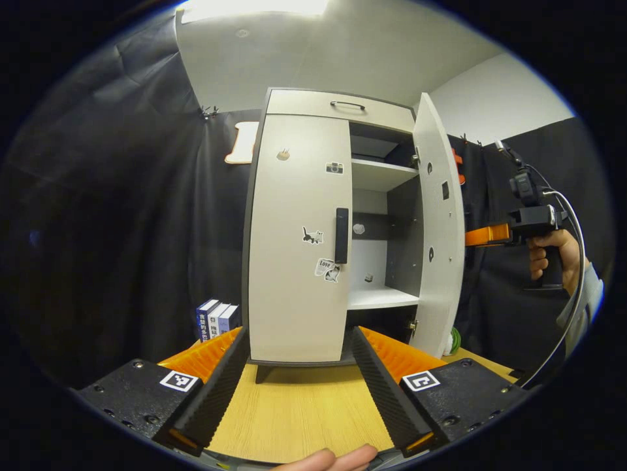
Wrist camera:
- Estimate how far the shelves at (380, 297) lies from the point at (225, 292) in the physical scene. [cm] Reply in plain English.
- Approximately 68.3 cm.
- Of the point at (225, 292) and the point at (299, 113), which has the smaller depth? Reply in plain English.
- The point at (299, 113), I think.
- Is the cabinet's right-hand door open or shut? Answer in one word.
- Open
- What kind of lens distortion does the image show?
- Strong fisheye distortion with dark corners.
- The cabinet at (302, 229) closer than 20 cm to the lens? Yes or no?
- No
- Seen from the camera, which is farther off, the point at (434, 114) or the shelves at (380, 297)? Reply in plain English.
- Farther: the shelves at (380, 297)
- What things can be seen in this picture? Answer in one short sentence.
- There is a cabinet with stickers, some books, black gripper jaws with orange parts, a hand holding a device, and dark curtains.
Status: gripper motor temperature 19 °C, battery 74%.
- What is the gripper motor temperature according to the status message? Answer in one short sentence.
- The gripper motor temperature is 19 °C.
